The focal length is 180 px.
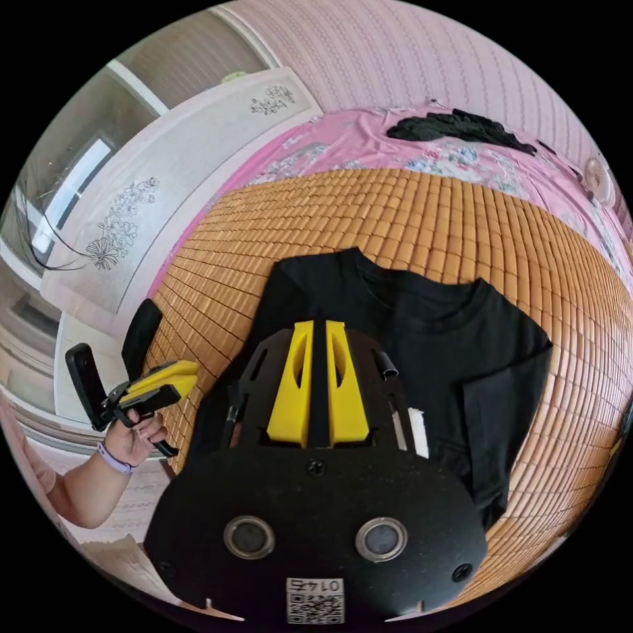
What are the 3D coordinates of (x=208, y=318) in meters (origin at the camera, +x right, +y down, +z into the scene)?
(-0.247, -0.011, 0.389)

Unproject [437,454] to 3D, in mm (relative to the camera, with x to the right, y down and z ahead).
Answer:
(144, 153, 153)

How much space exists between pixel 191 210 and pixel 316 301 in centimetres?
81.9

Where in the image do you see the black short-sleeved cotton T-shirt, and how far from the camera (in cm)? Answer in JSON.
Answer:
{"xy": [422, 330], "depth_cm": 21.0}

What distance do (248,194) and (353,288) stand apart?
61.1cm

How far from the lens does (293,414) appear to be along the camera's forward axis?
6.5 centimetres

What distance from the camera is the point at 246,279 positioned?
1.242 ft

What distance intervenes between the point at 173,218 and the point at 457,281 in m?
0.989

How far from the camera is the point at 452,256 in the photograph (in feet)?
0.756

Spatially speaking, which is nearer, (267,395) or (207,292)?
(267,395)

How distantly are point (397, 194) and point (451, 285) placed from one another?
0.239 metres

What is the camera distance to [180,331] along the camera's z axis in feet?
1.388

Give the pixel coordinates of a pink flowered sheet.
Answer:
(369, 142)

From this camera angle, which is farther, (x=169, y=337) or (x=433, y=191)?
(x=169, y=337)

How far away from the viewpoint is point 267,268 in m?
0.363

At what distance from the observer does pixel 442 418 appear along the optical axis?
0.550 ft

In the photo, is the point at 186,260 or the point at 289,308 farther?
the point at 186,260

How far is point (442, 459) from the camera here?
148 millimetres

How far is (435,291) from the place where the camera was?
21.7 centimetres
